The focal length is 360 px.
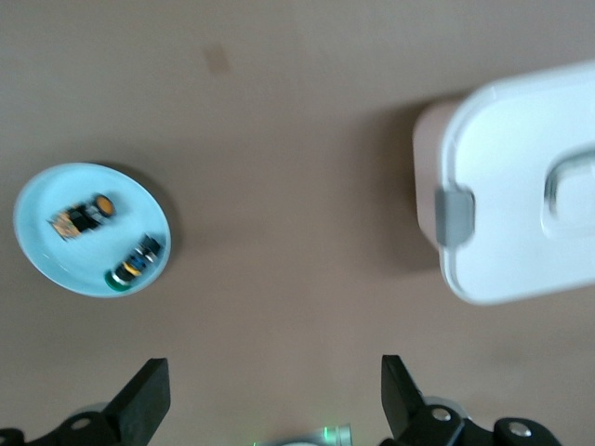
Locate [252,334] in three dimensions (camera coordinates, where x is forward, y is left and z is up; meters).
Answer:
(0.564, 0.075, -0.169)

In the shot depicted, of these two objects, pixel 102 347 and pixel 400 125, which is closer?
pixel 400 125

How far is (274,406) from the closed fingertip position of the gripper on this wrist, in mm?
526

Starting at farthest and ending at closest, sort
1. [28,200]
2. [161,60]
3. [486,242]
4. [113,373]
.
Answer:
[113,373] > [28,200] > [161,60] > [486,242]

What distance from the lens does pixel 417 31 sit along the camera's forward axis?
42.8 centimetres

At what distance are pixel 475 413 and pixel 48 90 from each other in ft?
2.815

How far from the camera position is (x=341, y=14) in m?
0.413

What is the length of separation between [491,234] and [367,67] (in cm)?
24.2

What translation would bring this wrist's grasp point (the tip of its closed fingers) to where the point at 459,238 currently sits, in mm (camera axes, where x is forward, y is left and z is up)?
(197, -170, 51)

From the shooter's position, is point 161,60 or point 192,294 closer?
point 161,60

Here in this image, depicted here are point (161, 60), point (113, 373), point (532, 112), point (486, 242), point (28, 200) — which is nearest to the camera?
point (532, 112)

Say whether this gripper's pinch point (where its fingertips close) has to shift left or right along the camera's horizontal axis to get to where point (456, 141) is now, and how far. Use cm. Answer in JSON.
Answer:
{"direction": "right", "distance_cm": 15.1}

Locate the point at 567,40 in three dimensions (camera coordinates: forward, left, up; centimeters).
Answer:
(45.0, -33.6, 23.5)

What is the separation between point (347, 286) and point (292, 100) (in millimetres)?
281

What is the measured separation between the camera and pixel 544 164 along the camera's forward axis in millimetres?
343

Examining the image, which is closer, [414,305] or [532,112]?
[532,112]

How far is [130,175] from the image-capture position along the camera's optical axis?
455 millimetres

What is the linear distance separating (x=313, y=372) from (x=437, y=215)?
1.227ft

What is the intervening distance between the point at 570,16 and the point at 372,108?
0.864ft

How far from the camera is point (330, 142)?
46.6 centimetres

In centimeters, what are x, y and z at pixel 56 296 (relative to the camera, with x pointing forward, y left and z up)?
(50.6, 34.6, -9.9)

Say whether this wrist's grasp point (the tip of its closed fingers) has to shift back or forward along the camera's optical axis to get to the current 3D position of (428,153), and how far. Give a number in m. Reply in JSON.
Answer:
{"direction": "forward", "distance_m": 0.214}

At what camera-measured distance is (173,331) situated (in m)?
0.546

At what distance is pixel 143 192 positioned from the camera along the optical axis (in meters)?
0.458

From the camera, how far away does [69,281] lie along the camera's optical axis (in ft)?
1.606

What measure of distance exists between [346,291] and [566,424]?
1.935ft

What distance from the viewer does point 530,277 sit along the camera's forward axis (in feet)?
1.294
